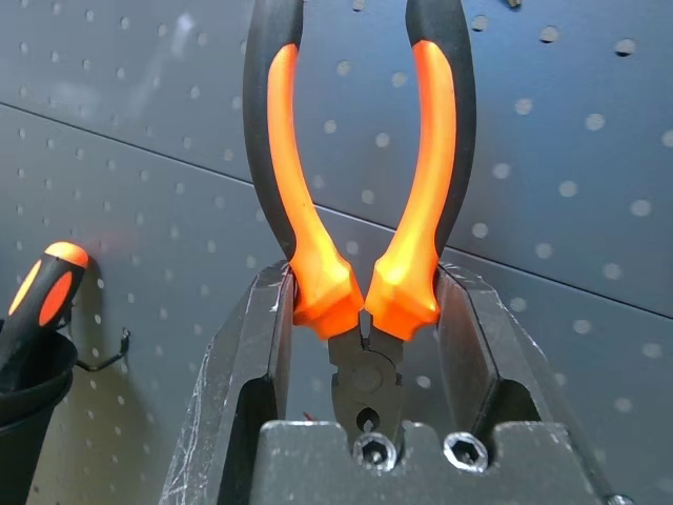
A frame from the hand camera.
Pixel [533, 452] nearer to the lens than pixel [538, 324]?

yes

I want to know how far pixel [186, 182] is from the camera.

0.222 m

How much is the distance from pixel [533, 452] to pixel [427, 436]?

0.017 m

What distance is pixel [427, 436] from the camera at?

0.069 m

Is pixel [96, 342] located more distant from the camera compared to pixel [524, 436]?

yes

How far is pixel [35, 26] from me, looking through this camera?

0.244 m

